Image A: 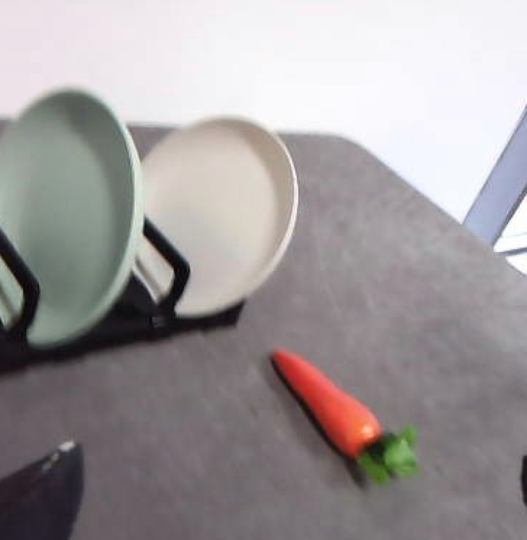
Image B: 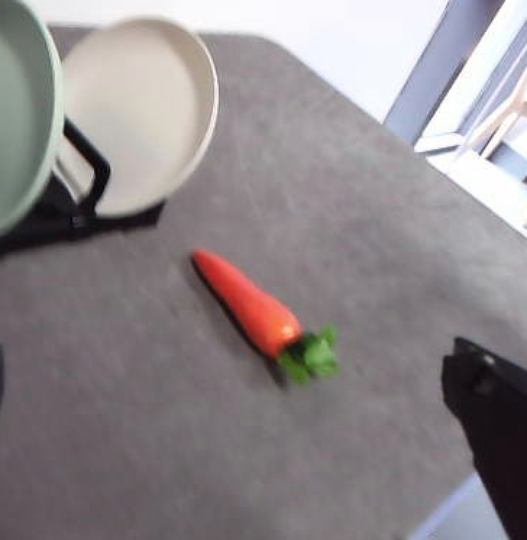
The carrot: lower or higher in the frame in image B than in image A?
Higher
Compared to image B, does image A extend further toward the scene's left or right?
Left
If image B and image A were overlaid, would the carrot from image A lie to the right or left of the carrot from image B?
Right
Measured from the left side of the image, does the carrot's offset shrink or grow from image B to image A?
Grow
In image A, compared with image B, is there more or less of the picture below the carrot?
Less
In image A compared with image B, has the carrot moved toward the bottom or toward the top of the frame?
Toward the bottom
